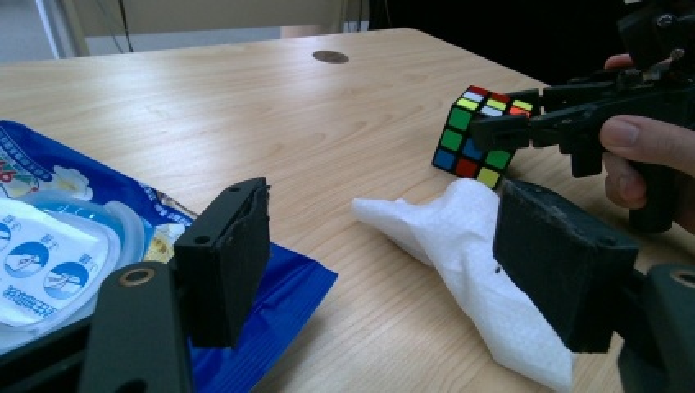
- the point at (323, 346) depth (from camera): 16.8 cm.
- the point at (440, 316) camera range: 18.9 cm.
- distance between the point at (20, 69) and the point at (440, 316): 43.2 cm.
